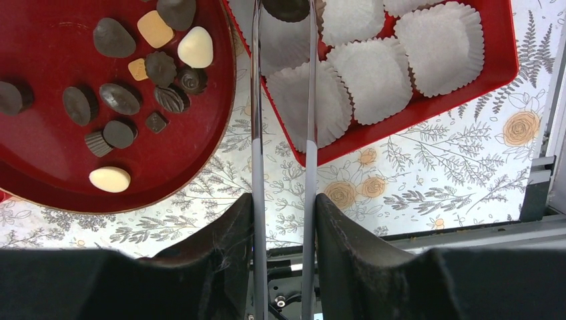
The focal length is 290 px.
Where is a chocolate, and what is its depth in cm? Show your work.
Pixel: (115, 43)
Endpoints: (100, 52), (124, 28)
Size in pixels = √((124 - 100)² + (52 - 28)²) = 34 px
True size ≈ 3.0 cm
Depth = focal length · true size / size in pixels = 290 · 3.0 / 34 = 25.6 cm
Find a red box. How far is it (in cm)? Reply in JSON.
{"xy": [500, 71], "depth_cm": 25.0}
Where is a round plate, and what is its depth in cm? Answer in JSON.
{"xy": [52, 60], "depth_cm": 26.9}
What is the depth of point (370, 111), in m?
0.285
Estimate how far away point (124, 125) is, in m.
0.280
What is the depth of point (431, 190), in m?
0.345
